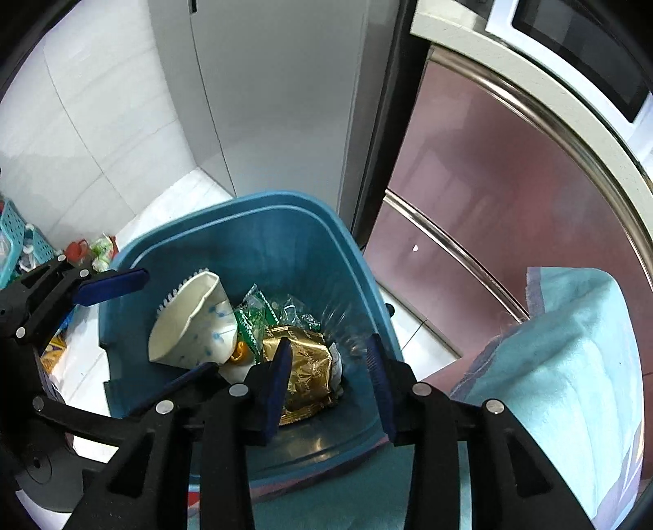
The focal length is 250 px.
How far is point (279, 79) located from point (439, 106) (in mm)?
291

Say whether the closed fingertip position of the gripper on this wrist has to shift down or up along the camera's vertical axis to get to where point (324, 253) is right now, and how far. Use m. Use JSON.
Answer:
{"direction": "up", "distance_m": 0.061}

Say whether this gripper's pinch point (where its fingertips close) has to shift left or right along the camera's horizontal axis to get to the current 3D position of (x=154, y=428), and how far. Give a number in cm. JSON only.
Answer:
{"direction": "left", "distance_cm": 5.4}

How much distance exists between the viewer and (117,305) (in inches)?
5.62

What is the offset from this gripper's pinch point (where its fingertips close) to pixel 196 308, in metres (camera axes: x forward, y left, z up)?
(0.049, 0.105, 0.016)

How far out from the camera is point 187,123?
77.5cm

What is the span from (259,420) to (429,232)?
1.614 ft

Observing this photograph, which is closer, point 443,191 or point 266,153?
point 443,191

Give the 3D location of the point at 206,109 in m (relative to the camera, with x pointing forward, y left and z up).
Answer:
(0.594, 0.392, 0.559)

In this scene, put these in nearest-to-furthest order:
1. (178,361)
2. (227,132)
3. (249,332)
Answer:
(178,361) → (249,332) → (227,132)

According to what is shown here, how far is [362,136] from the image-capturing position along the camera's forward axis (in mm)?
394

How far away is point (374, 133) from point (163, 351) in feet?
1.529

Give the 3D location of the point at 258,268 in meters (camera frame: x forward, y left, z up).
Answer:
(0.257, 0.074, 0.014)

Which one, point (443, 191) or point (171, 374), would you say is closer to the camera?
point (171, 374)

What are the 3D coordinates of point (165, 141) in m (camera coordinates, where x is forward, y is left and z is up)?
(0.841, 0.749, 0.653)

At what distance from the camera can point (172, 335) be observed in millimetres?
173

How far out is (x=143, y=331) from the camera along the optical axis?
6.57 inches

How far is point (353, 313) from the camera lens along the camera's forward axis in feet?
0.627

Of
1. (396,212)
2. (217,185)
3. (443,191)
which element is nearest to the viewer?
(443,191)

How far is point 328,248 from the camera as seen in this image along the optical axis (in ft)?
0.664

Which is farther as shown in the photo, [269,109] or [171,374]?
[269,109]

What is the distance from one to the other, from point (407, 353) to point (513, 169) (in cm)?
63.3

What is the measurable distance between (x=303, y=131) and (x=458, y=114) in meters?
0.294

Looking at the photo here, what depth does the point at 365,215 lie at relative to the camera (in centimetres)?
60.9

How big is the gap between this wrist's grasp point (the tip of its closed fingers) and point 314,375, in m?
0.114

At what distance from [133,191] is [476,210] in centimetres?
134.0

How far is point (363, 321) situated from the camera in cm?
17.8
